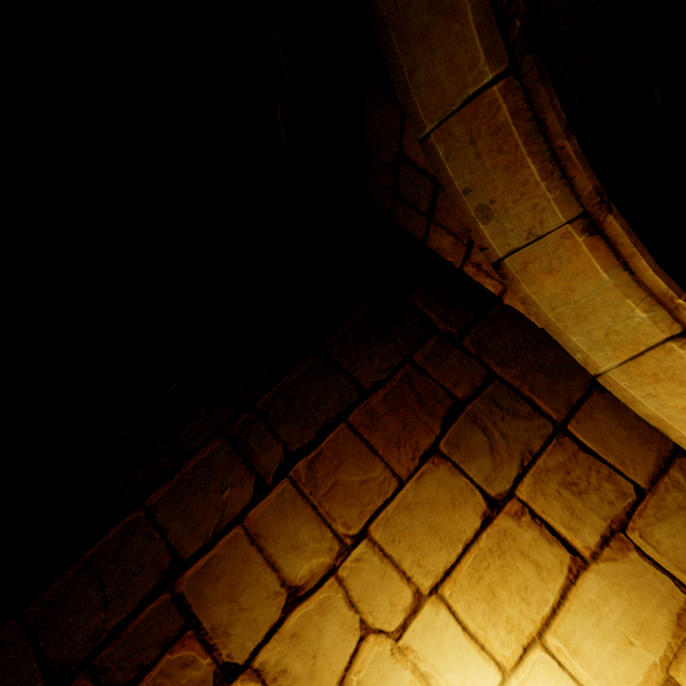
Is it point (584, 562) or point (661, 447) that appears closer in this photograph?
point (584, 562)

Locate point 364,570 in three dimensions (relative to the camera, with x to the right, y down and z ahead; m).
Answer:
(0.09, 0.96, 1.45)

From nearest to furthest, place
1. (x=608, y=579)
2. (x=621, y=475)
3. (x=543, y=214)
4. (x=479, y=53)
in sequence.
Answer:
(x=479, y=53), (x=543, y=214), (x=608, y=579), (x=621, y=475)

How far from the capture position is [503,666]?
1.30m

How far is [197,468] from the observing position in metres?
1.64

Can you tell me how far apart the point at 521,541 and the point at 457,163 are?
162 centimetres

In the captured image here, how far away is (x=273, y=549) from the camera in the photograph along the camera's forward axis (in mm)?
1494

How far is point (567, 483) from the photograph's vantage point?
5.07ft

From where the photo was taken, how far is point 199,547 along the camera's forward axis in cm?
151

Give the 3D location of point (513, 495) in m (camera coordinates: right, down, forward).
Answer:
(0.76, 0.68, 1.53)

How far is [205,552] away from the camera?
1501 mm

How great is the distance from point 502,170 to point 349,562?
169cm

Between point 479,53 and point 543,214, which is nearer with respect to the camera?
point 479,53

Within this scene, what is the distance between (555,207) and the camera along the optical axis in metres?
1.23

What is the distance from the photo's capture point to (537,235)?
1.37m

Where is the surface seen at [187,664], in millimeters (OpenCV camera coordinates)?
(-614, 1264, 1351)

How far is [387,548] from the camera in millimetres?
1473

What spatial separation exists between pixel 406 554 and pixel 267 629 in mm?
635

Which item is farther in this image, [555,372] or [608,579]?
[555,372]

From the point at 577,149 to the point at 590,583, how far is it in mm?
1639

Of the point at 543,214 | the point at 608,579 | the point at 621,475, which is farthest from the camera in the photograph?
the point at 621,475

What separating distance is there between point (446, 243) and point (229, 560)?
192cm

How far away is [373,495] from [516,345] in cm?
106
